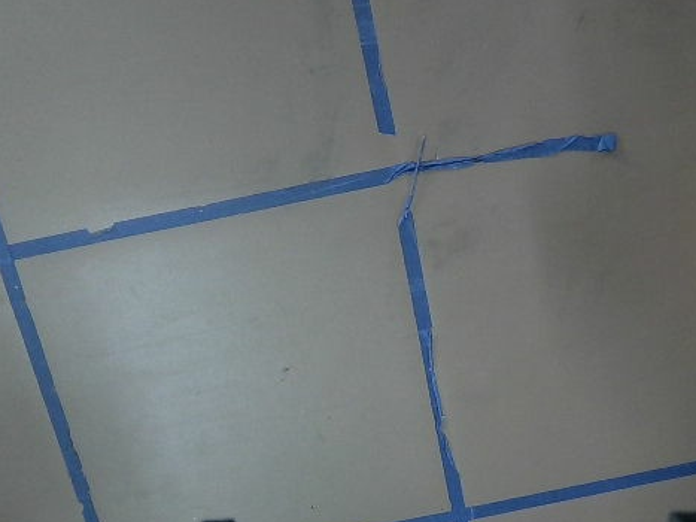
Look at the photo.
Let me know the depth of the spot at (376, 237). Measure in centimetres.
42.8 cm
Please estimate how far the spot at (634, 112) lies from the spot at (301, 134). Measure in centimetres.
20.0 cm
is the spot at (277, 227) closer than 30 cm to the camera
no
Would you say the spot at (301, 134) lies more than 23 cm from where the camera is?
yes
How far away from the viewer does the spot at (641, 510) sit (centimetres)?
45.9 cm
